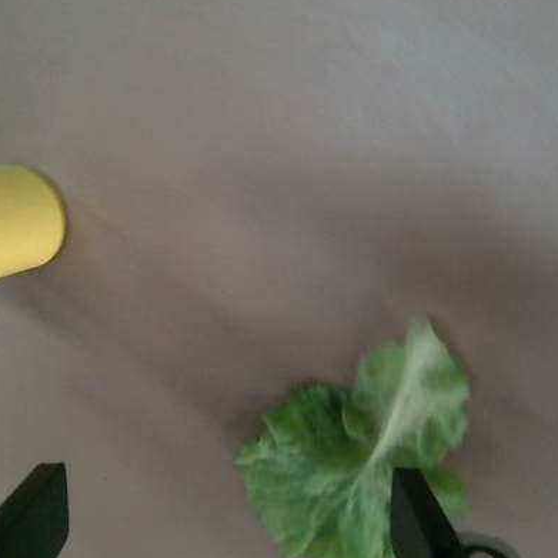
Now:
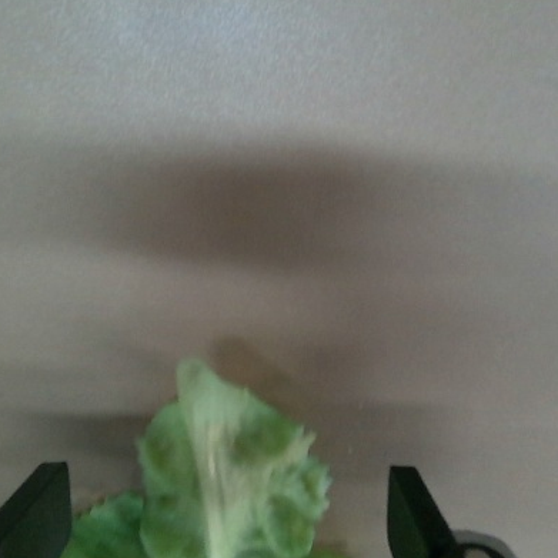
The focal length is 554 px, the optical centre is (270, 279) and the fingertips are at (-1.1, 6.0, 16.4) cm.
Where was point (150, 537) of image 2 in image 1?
[346, 414]
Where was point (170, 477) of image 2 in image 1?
[375, 384]
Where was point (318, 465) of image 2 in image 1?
[463, 411]
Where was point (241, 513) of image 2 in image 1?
[410, 420]
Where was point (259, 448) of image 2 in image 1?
[439, 384]
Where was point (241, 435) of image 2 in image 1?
[432, 372]
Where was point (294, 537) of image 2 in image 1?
[433, 449]
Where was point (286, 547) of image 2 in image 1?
[426, 453]
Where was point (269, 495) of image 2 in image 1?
[429, 416]
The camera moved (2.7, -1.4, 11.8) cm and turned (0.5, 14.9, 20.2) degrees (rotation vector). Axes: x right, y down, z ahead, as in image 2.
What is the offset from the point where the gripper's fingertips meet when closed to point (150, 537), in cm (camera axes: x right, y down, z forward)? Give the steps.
Same point in image 1: (346, 414)
Lens distortion: small
Corrected for the turn = (346, 414) rotated by (-0.5, -14.9, -20.2) degrees = (247, 408)
Shift in y = 408 - 537 = -129 px
Pixels from centre = 408 - 279 = 129 px
Depth = (focal length * move down - pixels from centre * move ahead) / shift = (554 * (-1.4) - 129 * 11.8) / (-129) = (-775.6 - 1522.2) / (-129) = -2297.8 / (-129) = 17.8 cm
Right of the camera = (x - centre x) * depth / focal length = (150 - 270) * 17.8 / 554 = -3.9 cm
Down from the camera = (y - centre y) * depth / focal length = (537 - 279) * 17.8 / 554 = 8.3 cm
From the fingertips = (right, down, depth) - fingertips = (-3.9, 8.3, 17.8) - (-1.1, 6.0, 16.4) = (-2.8, 2.3, 1.4) cm
Is that point where the fingertips would close? no
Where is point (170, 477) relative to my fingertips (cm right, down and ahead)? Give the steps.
Same point in image 1: (375, 384)
Lens distortion: small
Corrected for the turn = (375, 384) rotated by (-0.5, -14.9, -20.2) degrees = (263, 370)
Shift in y = 370 - 477 = -107 px
Pixels from centre = 370 - 279 = 91 px
Depth = (focal length * move down - pixels from centre * move ahead) / shift = (554 * (-1.4) - 91 * 11.8) / (-107) = (-775.6 - 1073.8) / (-107) = -1849.4 / (-107) = 17.3 cm
Right of the camera = (x - centre x) * depth / focal length = (170 - 270) * 17.3 / 554 = -3.1 cm
Down from the camera = (y - centre y) * depth / focal length = (477 - 279) * 17.3 / 554 = 6.2 cm
From the fingertips = (right, down, depth) - fingertips = (-3.1, 6.2, 17.3) - (-1.1, 6.0, 16.4) = (-2.0, 0.2, 0.9) cm
Is that point where the fingertips would close? maybe
